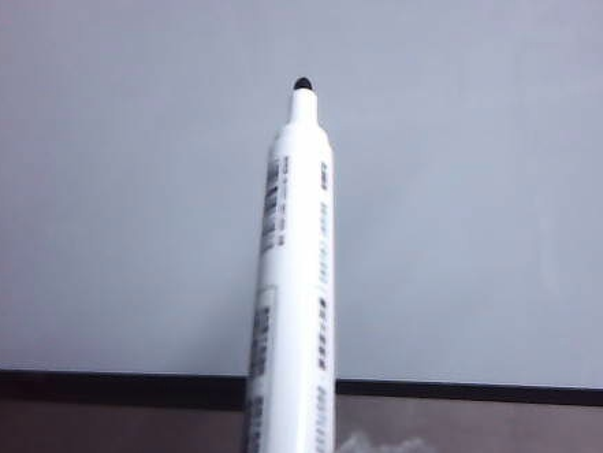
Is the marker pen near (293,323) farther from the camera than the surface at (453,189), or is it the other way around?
surface at (453,189)

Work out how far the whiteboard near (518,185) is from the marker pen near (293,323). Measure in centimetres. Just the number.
31.0

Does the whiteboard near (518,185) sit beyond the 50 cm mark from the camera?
no

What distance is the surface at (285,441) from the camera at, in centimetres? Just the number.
9.3

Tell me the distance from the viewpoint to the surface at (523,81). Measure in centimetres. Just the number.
35.0

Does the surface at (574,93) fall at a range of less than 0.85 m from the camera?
yes

